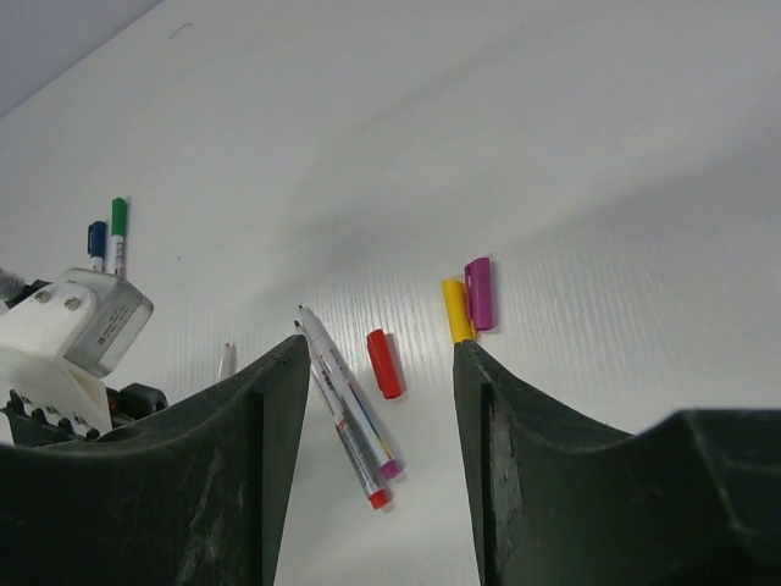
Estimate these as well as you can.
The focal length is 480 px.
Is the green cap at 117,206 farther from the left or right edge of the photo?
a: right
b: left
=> a
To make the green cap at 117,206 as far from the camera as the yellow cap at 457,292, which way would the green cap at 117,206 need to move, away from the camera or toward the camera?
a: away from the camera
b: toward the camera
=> b
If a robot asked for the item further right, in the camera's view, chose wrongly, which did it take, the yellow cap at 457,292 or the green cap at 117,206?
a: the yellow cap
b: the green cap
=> b
